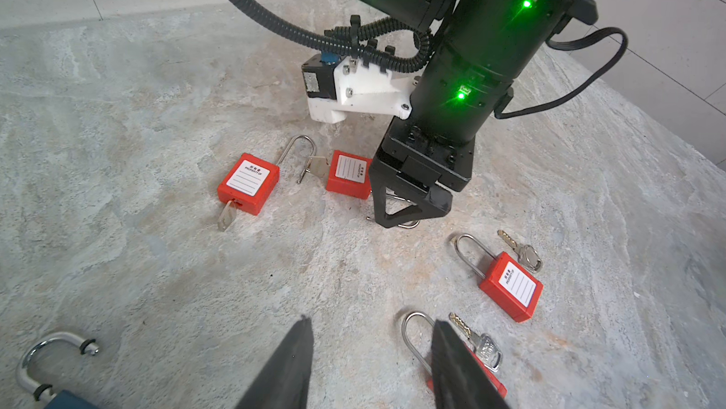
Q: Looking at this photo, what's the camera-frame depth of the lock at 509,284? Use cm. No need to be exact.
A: Approx. 28 cm
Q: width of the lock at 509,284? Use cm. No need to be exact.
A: Approx. 4 cm
